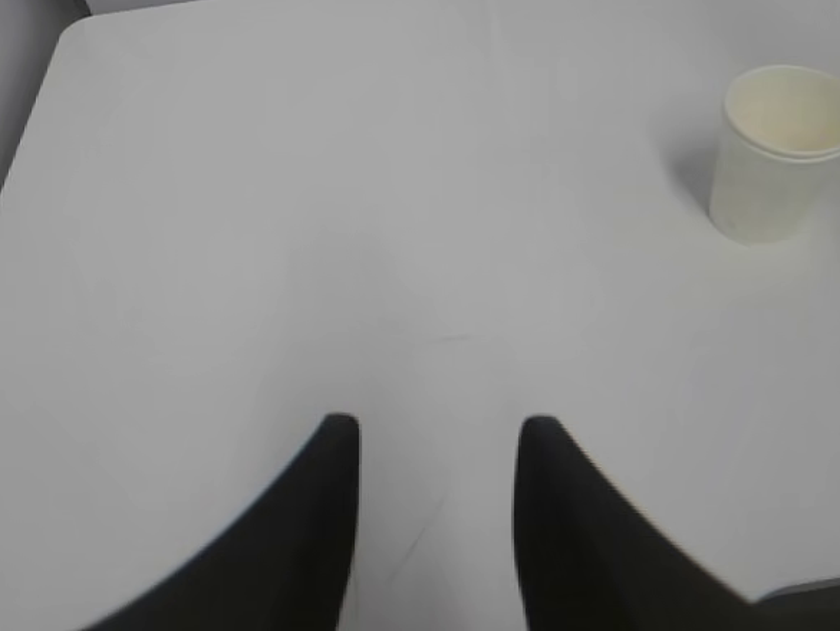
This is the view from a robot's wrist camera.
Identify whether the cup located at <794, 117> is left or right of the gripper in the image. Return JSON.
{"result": "right"}

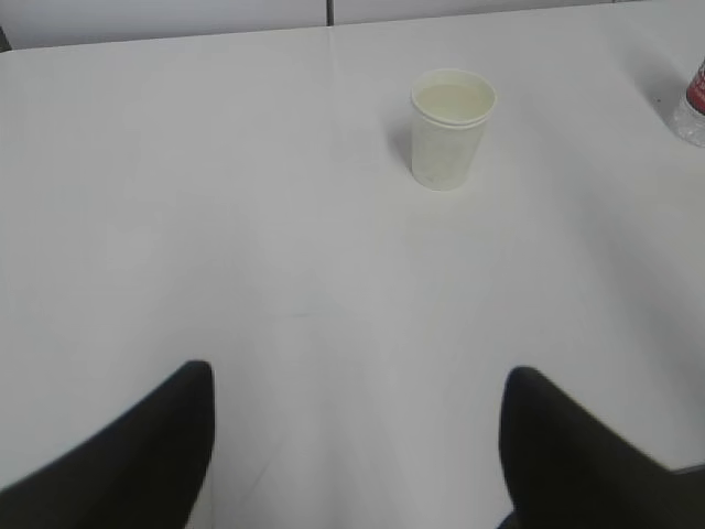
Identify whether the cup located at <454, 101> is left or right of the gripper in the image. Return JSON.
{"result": "right"}

